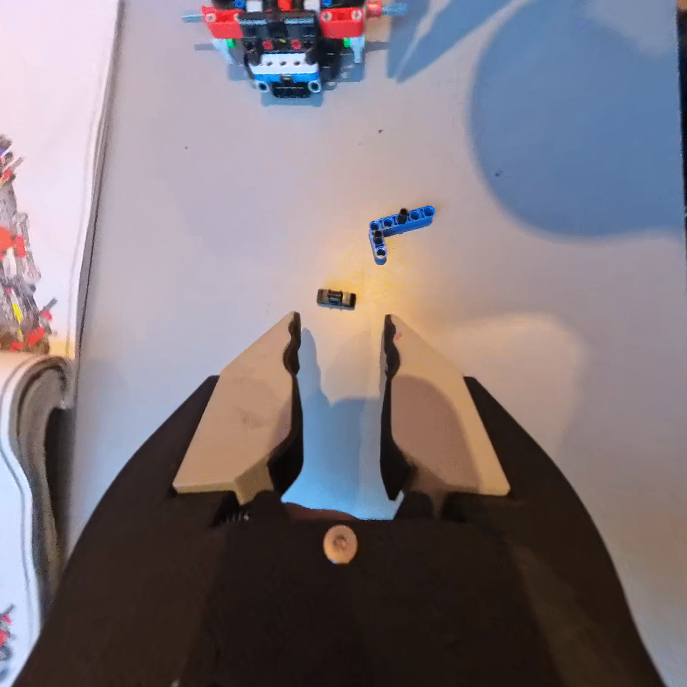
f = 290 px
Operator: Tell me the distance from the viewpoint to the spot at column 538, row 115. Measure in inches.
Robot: Approx. 6.7 inches
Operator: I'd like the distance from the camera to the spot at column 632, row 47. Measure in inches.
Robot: Approx. 6.6 inches
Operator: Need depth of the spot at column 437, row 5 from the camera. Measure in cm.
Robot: Approx. 17.6 centimeters
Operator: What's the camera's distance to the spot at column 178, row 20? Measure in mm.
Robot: Approx. 188 millimeters
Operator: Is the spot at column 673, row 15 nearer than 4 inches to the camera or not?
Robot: No
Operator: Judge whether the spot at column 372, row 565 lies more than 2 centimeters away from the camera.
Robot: Yes
